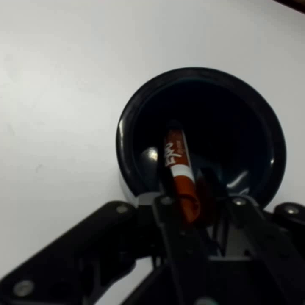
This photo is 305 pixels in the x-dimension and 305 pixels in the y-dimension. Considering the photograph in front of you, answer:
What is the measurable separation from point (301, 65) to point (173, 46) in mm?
132

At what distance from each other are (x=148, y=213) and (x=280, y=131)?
120 mm

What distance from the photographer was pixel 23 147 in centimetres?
27.1

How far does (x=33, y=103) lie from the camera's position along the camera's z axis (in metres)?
0.283

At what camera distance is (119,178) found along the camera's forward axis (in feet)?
0.910

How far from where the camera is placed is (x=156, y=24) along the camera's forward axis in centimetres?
32.1

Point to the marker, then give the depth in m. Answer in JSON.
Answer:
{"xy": [180, 169], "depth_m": 0.192}

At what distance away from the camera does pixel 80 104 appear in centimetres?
28.9

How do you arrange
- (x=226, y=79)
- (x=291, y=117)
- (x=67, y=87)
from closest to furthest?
(x=226, y=79) < (x=67, y=87) < (x=291, y=117)

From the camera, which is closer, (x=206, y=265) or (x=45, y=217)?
(x=206, y=265)

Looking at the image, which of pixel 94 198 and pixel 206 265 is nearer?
pixel 206 265

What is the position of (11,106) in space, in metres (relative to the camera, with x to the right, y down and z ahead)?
(-0.130, -0.043, 0.279)

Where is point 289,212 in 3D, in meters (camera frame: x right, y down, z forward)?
(0.052, 0.023, 0.123)

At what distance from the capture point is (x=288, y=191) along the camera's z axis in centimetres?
29.7

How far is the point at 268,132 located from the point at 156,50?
0.158 metres

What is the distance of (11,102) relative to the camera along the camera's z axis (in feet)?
0.917

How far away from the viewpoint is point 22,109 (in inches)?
11.00

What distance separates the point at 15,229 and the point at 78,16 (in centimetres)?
21.6
